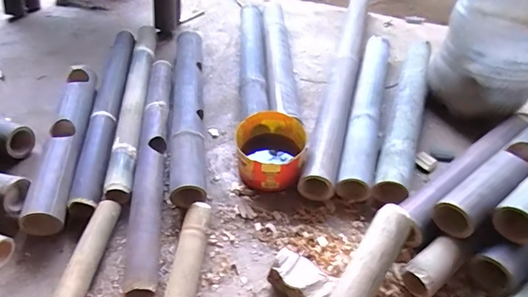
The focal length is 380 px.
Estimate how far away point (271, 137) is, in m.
0.794
